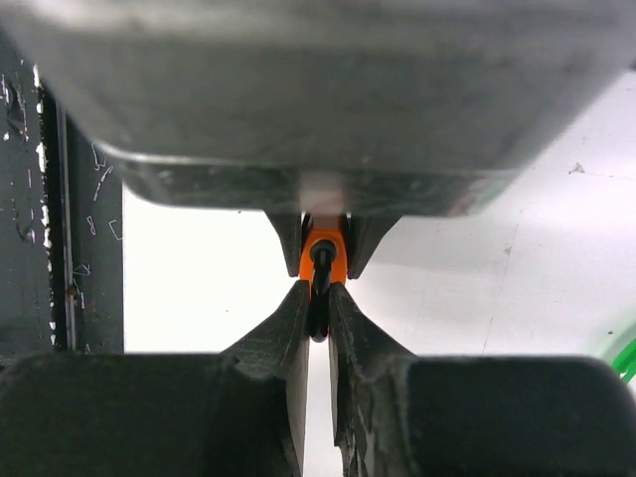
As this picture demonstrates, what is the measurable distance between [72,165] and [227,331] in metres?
0.14

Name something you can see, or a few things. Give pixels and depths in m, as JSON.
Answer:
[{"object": "shackle", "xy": [318, 311], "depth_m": 0.142}]

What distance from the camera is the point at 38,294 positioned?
9.75 inches

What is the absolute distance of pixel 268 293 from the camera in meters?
0.25

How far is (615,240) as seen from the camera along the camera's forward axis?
0.24 m

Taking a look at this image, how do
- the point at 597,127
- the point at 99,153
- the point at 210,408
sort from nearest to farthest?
the point at 210,408, the point at 597,127, the point at 99,153

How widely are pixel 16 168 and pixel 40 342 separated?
0.376ft

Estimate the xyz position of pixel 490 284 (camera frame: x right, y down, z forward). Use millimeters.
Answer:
(106, 26, 244)

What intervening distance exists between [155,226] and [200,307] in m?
0.06

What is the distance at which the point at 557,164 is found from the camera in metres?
0.22

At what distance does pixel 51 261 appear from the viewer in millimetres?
243

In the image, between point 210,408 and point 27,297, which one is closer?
point 210,408

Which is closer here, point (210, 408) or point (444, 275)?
point (210, 408)

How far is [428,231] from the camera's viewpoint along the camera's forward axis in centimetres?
23.5

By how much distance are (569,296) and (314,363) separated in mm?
170

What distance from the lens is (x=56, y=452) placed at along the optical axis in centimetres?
3.0

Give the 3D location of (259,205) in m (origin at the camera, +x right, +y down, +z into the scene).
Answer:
(-0.012, -0.007, 0.073)

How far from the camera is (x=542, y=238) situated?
236 mm
